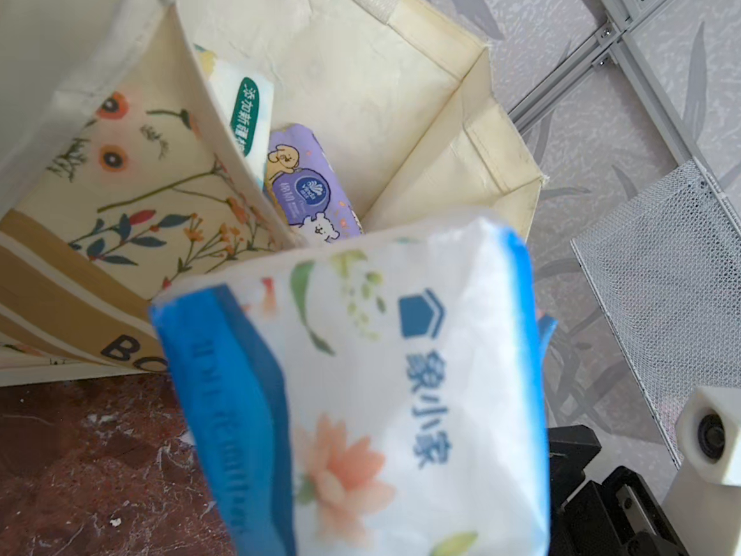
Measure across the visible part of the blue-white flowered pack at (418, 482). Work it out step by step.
True size ≈ 4.7 cm
Opposite edges: (226, 525), (547, 454)
Apparent size = √((547 − 226)² + (525 − 454)²) = 329 px
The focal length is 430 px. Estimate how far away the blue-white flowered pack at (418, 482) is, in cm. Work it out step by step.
Distance from the camera = focal length × true size ÷ apparent size = 430 × 4.7 ÷ 329 = 6.1 cm
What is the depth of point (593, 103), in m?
0.720
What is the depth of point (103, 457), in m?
0.314
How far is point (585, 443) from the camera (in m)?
0.250
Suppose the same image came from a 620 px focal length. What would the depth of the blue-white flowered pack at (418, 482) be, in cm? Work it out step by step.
Distance from the camera = focal length × true size ÷ apparent size = 620 × 4.7 ÷ 329 = 8.9 cm
